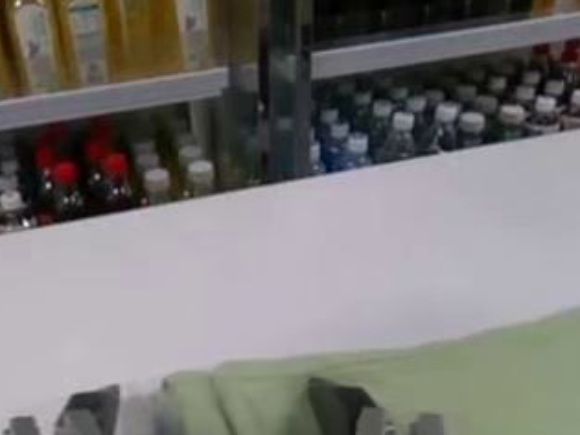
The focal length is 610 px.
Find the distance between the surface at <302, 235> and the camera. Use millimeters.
330

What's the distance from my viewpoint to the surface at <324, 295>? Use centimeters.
28.6

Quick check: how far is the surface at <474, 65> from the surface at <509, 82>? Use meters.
0.083

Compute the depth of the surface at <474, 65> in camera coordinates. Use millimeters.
1337

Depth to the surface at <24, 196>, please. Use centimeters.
86.0

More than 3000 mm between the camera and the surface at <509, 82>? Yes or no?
No

